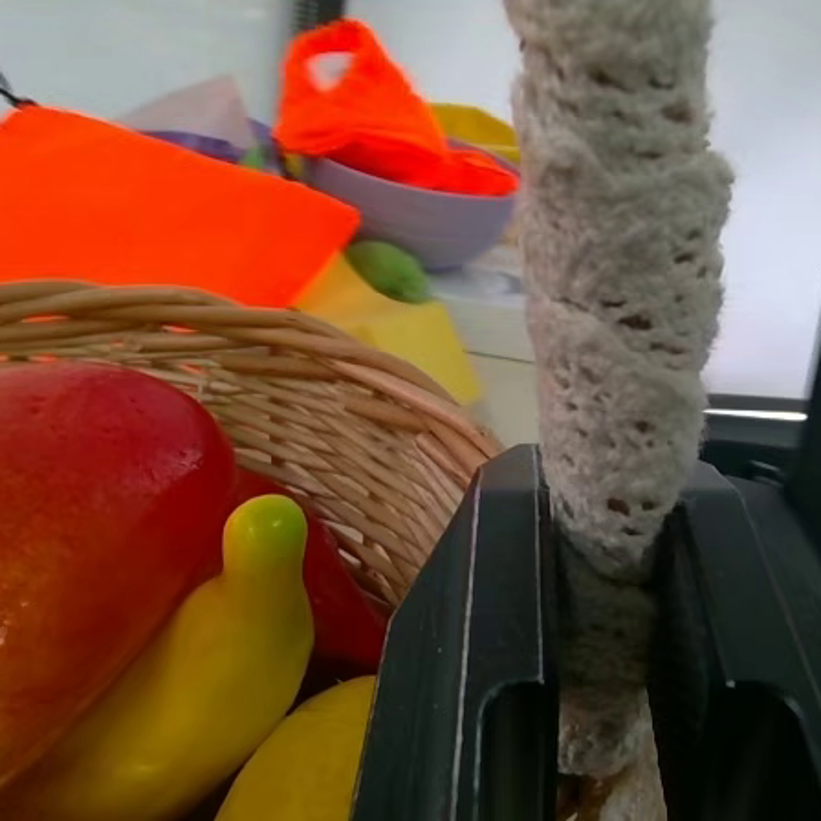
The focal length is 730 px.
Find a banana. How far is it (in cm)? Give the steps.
Pixel: (200, 697)
Edge pixels: (119, 679), (227, 775)
Span in the image = √((227 - 119)² + (775 - 679)²) = 144 px
Real span ≈ 2.6 cm
Distance = focal length · real span / span in the image = 730 · 2.6 / 144 = 13.2 cm
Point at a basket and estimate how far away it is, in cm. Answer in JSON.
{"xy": [323, 413], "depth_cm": 19.5}
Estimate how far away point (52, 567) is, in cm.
11.1
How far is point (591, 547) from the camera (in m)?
0.069
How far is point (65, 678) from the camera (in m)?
0.111
